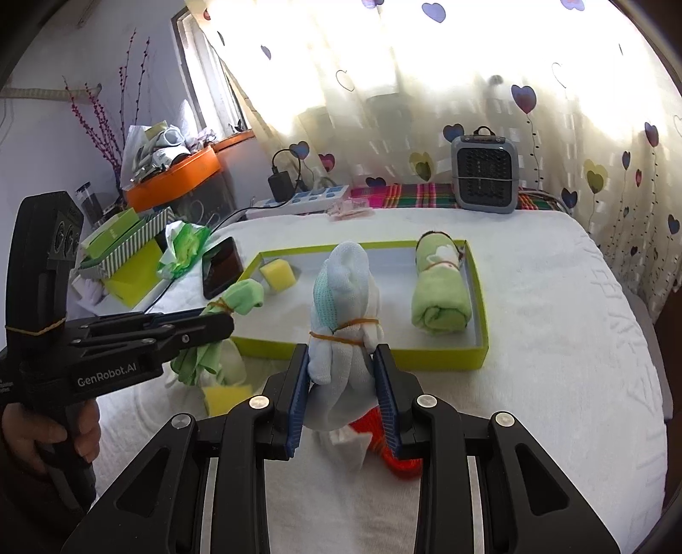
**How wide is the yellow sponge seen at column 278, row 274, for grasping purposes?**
34 mm

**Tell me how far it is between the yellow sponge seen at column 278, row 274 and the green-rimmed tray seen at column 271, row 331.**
75 mm

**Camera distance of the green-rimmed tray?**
280 mm

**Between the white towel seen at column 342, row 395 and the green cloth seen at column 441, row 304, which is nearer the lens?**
The white towel

